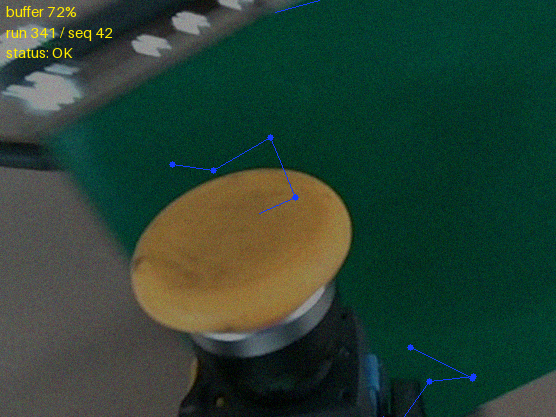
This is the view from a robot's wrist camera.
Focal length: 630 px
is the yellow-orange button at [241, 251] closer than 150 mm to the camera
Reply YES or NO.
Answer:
YES
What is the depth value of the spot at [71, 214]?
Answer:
273 mm
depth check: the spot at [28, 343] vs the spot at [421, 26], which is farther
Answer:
the spot at [28, 343]
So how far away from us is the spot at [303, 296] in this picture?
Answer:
103 mm
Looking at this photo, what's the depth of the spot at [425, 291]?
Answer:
200 mm
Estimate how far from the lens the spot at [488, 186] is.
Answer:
187 mm
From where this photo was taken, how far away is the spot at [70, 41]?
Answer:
187 mm
